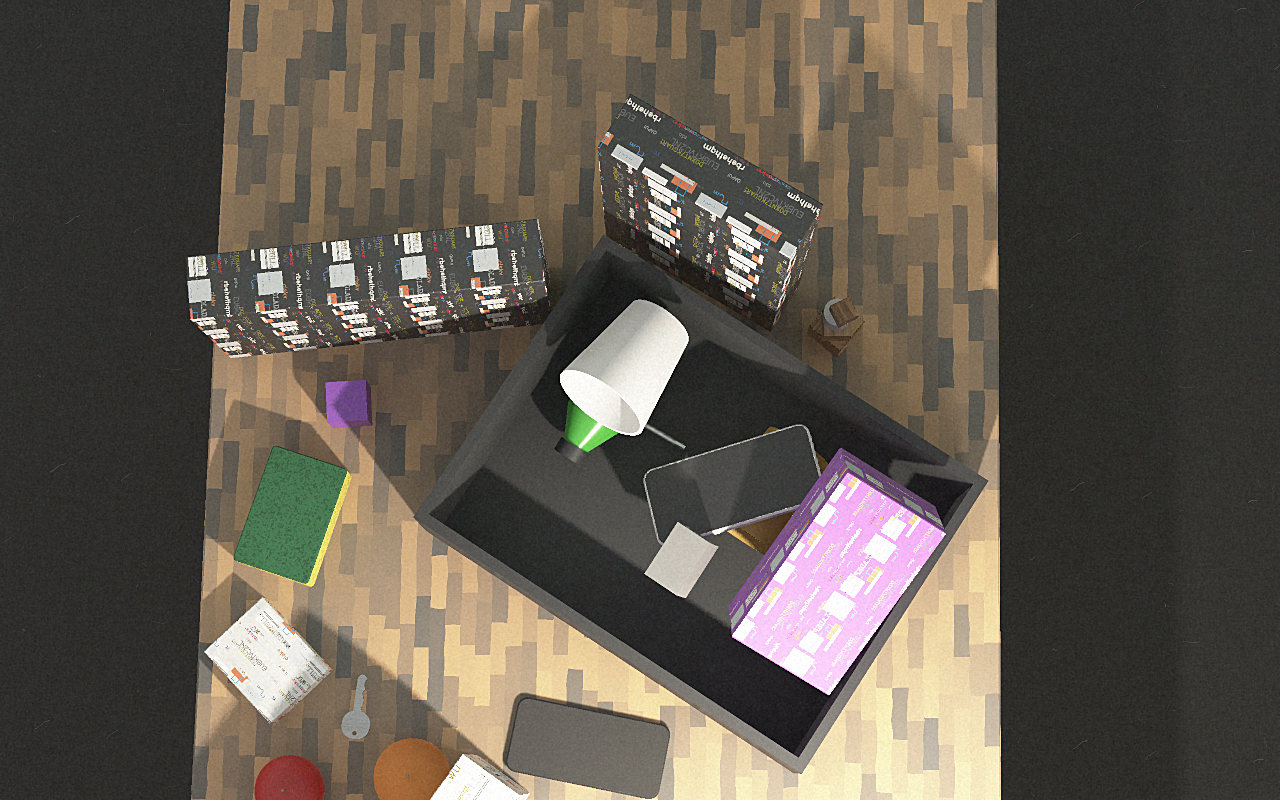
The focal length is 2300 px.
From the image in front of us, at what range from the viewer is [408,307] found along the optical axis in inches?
78.81

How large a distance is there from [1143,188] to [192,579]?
1.354m

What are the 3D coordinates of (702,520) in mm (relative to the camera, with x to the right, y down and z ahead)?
(55, 106, 2019)

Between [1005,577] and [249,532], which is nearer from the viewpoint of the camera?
[249,532]

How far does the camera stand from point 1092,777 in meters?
2.939

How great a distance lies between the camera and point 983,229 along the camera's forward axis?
2.153 m

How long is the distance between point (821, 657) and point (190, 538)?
1.287 meters

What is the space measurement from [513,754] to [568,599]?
5.83 inches

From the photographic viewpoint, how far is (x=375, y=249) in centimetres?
196.1

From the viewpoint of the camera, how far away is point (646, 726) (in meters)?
2.075

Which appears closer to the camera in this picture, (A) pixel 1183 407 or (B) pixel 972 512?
(B) pixel 972 512

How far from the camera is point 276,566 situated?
6.787 ft

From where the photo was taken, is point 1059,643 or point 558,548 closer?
point 558,548

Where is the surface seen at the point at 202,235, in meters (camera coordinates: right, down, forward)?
(-0.581, -0.219, 3.058)

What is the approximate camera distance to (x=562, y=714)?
2077 millimetres

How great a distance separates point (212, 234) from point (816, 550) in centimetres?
139.3

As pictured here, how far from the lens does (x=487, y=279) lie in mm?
1956
